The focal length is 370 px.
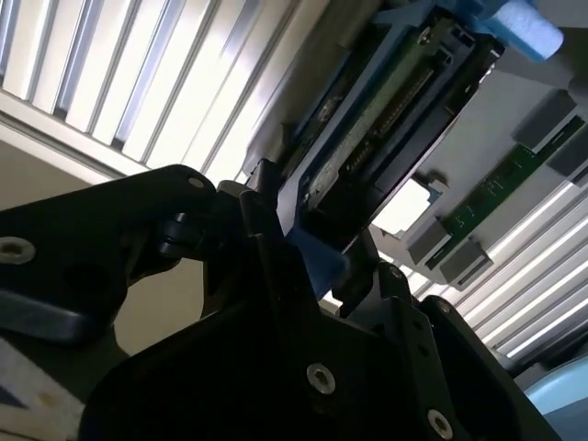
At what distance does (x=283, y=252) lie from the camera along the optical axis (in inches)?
3.75

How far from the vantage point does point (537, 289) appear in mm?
322

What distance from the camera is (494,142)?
0.245m

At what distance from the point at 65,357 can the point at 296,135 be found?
0.192m

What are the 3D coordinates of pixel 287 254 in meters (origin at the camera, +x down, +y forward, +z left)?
(0.009, 0.095, 0.001)

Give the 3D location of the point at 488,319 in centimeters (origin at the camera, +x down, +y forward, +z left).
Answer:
(9.6, 34.4, -18.7)

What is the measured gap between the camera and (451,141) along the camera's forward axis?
0.807 feet

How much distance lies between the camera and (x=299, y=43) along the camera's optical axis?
21.9 centimetres

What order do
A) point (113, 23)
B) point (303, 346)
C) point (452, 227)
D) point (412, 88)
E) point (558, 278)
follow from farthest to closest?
point (558, 278)
point (452, 227)
point (113, 23)
point (412, 88)
point (303, 346)

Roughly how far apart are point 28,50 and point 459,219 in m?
0.312

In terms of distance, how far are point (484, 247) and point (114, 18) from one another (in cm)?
30.9

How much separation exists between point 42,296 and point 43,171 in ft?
0.828

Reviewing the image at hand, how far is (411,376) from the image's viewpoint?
0.245 ft

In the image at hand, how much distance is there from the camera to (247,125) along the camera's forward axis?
0.249 metres

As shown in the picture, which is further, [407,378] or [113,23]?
[113,23]

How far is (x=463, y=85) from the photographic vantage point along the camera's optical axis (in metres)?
0.088
